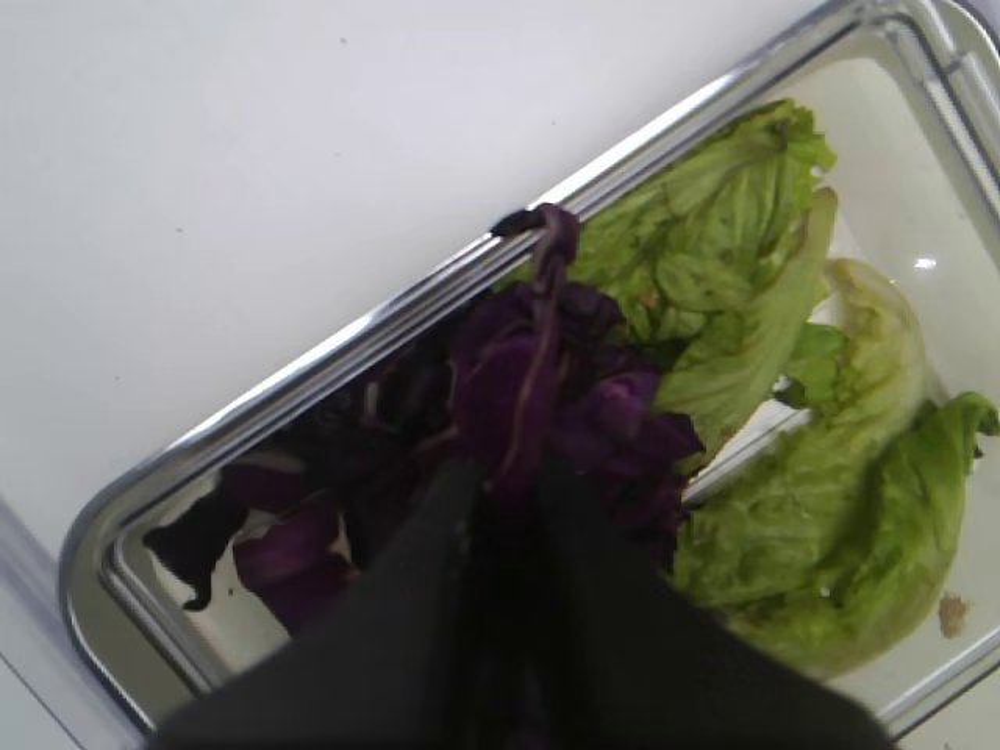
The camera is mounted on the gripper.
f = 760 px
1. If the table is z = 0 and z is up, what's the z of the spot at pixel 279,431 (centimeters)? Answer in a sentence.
It's 3 cm up.
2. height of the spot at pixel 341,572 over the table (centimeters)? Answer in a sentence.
It's 2 cm up.
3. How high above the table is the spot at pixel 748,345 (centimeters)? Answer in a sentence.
It's 2 cm up.
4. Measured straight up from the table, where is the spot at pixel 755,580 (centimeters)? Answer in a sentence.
Its height is 2 cm.
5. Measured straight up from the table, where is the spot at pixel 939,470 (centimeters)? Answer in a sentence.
Its height is 3 cm.
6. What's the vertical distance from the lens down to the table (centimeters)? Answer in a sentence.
It's 20 cm up.
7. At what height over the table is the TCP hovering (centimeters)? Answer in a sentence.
I'd estimate 8 cm.
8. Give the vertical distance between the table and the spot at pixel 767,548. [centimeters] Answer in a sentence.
Its height is 2 cm.
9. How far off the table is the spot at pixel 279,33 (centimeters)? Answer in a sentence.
Its height is 0 cm.
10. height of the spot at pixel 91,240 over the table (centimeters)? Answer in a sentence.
It's 0 cm up.
